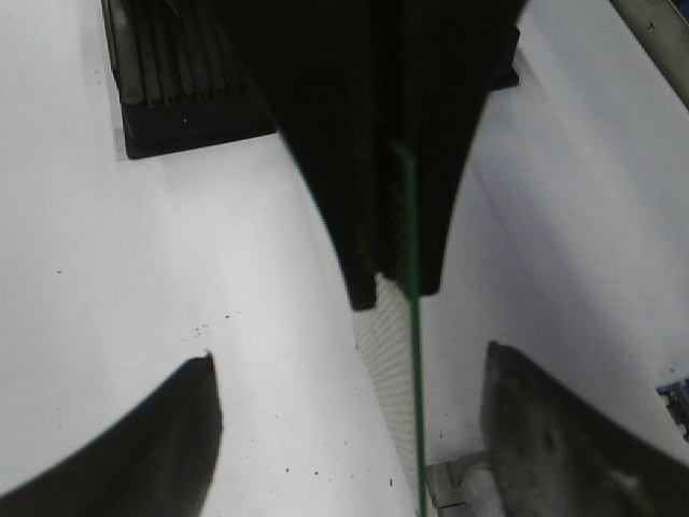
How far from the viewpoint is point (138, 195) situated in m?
0.318

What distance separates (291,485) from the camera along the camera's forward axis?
0.841ft

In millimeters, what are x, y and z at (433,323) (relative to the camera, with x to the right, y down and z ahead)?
(52, 43, 298)

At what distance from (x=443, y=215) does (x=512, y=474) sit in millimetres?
51

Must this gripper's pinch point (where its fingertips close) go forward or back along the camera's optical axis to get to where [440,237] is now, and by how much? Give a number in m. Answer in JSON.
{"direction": "back", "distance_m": 0.025}

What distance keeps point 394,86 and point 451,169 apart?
1.7 cm

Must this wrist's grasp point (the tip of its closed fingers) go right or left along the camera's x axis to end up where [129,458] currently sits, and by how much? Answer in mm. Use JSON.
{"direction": "left", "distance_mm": 33}

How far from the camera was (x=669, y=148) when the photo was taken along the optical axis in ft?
1.196

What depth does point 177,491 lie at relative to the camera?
0.089m

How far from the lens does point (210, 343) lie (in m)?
0.283

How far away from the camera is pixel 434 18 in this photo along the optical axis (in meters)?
0.070

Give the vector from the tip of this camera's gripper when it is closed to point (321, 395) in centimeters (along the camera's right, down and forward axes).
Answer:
(-1.3, 4.6, 15.9)

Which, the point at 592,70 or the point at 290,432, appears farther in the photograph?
the point at 592,70

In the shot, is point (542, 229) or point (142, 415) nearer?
point (142, 415)

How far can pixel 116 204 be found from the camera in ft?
1.032

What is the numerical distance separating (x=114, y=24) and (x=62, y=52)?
5.3 cm

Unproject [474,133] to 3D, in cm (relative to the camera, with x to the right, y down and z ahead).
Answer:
(2.0, -1.7, 8.2)

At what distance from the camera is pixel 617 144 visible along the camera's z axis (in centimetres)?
36.2

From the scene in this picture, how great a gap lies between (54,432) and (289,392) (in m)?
0.114

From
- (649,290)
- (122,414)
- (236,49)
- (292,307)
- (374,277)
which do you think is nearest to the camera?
(236,49)

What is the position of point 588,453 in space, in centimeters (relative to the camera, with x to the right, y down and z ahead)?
(3.4, 2.8, 7.3)

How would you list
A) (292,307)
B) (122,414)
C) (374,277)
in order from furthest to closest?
(292,307), (122,414), (374,277)

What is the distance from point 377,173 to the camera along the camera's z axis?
83 mm

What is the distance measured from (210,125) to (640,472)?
0.304 meters

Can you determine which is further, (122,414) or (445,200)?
(122,414)

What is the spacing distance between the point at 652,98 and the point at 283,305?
0.994ft

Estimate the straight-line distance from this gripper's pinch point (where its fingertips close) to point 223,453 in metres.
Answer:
0.170
